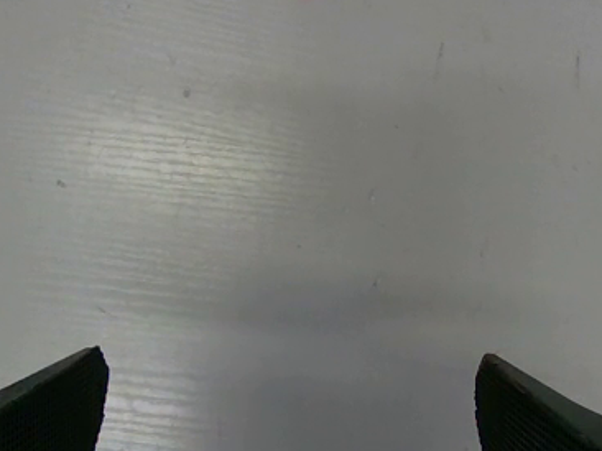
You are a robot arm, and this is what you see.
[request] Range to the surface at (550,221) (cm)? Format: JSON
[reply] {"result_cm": 29.2}
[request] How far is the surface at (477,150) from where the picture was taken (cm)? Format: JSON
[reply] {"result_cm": 28.9}
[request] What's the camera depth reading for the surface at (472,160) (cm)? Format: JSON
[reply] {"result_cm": 28.9}
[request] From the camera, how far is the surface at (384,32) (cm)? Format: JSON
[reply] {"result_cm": 28.7}
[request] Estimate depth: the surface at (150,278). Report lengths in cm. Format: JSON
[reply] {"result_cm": 27.6}
